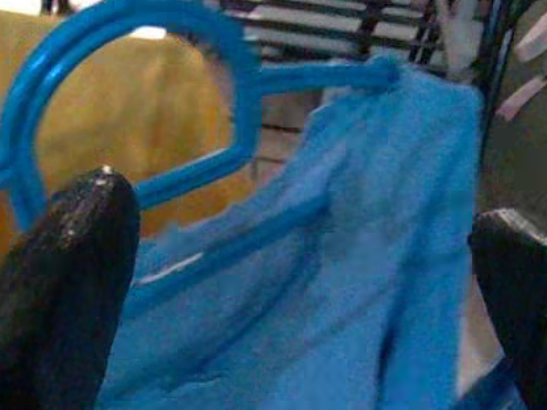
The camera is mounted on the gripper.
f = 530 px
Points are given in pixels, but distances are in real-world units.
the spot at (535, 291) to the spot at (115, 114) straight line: 25.1cm
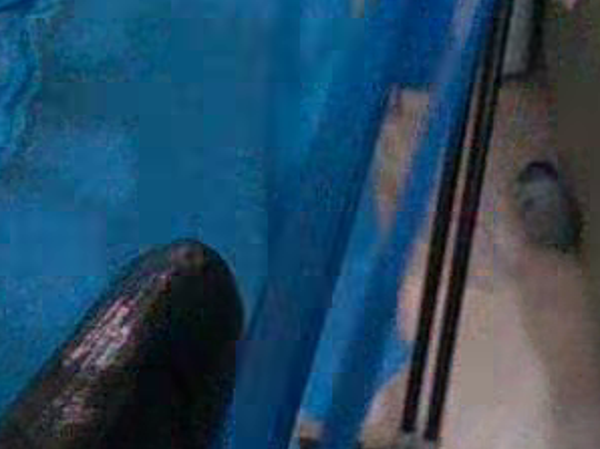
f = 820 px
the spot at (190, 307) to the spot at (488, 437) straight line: 78.6cm
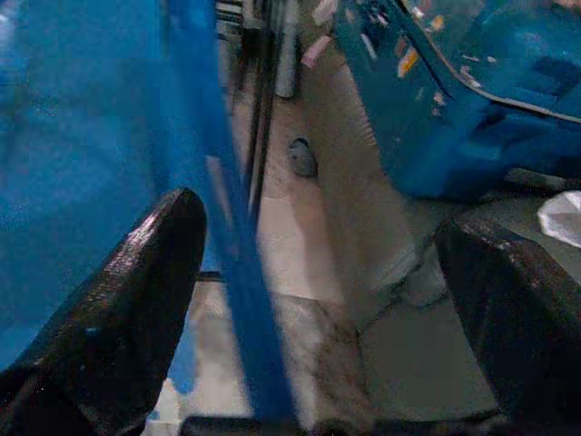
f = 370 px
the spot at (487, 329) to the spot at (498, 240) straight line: 2.0cm
